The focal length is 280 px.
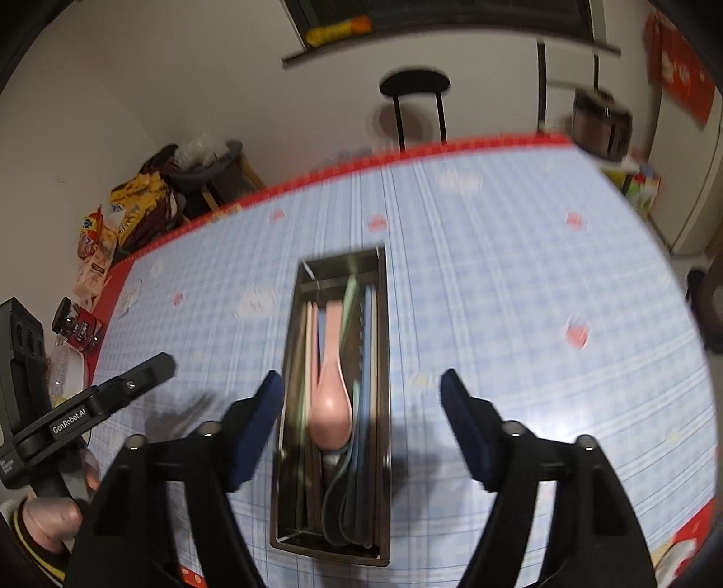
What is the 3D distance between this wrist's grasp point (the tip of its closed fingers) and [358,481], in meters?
0.115

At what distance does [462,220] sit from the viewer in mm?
315

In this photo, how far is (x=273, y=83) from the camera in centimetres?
82.6

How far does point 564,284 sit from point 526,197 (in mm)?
143

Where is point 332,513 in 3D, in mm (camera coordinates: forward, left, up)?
(172, 21, -167)

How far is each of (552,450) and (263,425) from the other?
10.0 cm

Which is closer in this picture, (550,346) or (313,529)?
(313,529)

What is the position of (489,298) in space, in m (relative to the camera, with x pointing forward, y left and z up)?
(0.255, -0.129, 0.003)

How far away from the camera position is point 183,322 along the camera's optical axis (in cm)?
37.2

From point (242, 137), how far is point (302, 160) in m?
0.305

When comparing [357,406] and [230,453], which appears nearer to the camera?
[230,453]

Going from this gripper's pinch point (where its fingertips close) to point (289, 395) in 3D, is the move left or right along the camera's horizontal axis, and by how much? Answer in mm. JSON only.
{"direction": "left", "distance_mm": 62}

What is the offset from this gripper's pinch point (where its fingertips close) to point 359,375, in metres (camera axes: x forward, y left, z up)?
(0.122, 0.001, -0.032)

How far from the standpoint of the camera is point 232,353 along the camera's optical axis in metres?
0.311

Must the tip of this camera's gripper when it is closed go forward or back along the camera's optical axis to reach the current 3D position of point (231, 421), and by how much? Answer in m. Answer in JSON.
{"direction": "back", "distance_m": 0.049}

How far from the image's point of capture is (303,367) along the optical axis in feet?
0.821

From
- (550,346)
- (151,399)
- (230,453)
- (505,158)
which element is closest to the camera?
(230,453)

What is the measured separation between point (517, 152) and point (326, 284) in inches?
15.02

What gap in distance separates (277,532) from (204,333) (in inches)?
11.00

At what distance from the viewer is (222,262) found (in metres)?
0.416

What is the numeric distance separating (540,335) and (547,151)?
1.152 feet

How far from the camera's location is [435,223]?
12.82 inches

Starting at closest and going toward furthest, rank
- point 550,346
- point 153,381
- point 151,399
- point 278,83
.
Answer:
1. point 153,381
2. point 550,346
3. point 151,399
4. point 278,83

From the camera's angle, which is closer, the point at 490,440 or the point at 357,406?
the point at 490,440

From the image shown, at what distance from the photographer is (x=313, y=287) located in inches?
11.96

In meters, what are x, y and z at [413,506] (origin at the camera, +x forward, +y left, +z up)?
(0.178, -0.044, -0.167)

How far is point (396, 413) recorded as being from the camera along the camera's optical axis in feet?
0.741
